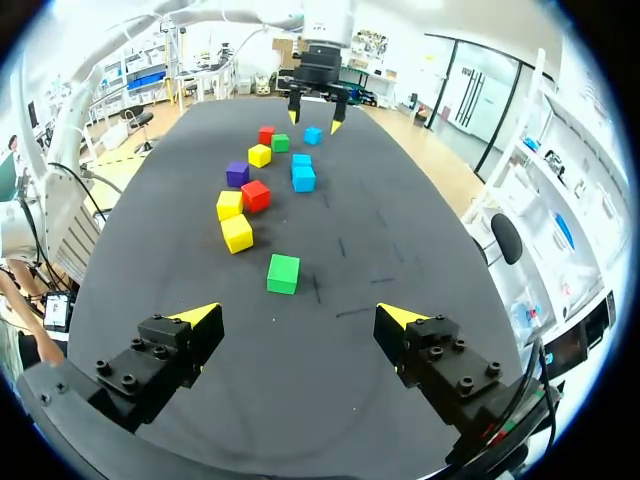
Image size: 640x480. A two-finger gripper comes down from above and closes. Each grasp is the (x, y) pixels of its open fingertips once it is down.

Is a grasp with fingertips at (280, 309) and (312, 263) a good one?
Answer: Yes

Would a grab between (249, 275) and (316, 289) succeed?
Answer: Yes

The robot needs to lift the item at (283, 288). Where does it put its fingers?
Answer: [[260, 275], [306, 283]]

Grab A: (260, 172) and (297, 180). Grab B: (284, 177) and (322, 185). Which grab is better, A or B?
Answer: B

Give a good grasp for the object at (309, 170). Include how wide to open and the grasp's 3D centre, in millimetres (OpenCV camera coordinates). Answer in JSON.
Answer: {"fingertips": [[286, 183], [318, 184]], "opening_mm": 53, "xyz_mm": [-7, -81, 342]}

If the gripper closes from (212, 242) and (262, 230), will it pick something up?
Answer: Yes

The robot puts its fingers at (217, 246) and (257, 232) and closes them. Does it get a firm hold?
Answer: Yes

